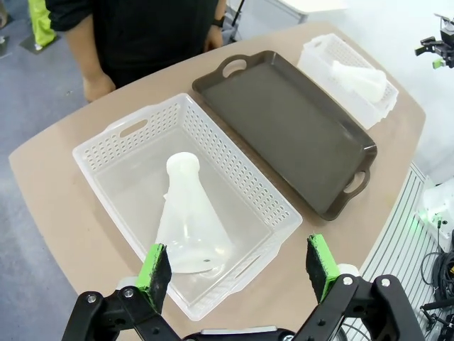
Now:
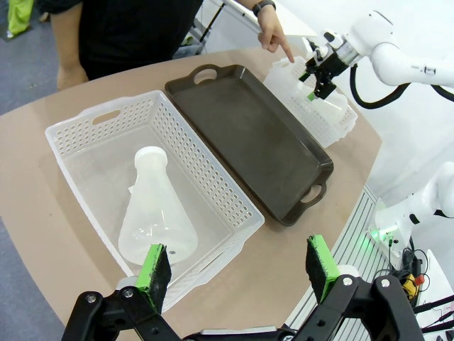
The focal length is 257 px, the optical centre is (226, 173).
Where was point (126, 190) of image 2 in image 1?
[161, 198]
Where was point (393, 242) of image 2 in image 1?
[442, 223]
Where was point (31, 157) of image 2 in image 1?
[65, 175]
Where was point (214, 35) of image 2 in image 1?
[245, 18]
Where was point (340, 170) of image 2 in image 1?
[384, 152]
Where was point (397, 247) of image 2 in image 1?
[446, 228]
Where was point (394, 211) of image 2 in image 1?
[442, 190]
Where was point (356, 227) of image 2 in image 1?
[403, 211]
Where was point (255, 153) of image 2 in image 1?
[293, 144]
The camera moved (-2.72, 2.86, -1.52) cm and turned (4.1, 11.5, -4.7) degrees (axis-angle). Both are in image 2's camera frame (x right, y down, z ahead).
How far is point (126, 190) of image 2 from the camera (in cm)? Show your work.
Match in image 1: (161, 198)
Lens distortion: too large to triangulate
Estimated depth ≈ 38.7 cm
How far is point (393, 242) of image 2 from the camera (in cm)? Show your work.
Match in image 1: (442, 223)
Lens distortion: too large to triangulate
Estimated depth ≈ 82.3 cm
